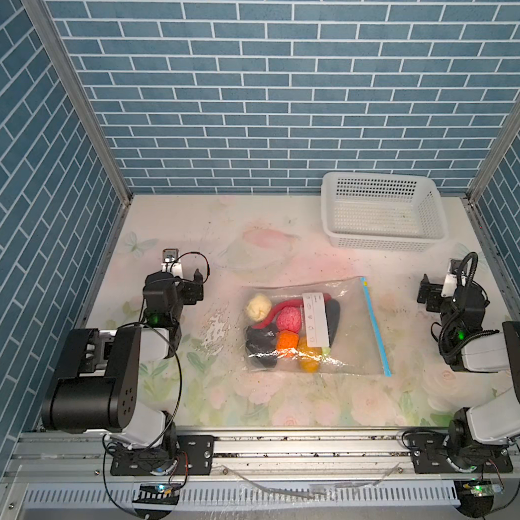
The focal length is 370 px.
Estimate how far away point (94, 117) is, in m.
1.031
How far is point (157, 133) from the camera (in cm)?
108.0
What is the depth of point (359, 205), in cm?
120.5
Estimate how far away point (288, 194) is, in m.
1.272
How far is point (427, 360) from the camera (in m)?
0.892
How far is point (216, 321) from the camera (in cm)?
94.6
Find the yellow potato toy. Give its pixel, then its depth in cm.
(309, 357), 82.5 cm
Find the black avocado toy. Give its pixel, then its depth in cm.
(260, 344), 83.0 cm
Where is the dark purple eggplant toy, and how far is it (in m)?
(333, 312), 0.938 m
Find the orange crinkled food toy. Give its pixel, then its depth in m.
(286, 339), 0.862 m
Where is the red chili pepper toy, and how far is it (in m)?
(271, 317), 0.893 m
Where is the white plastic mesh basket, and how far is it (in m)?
(372, 211), 1.189 m
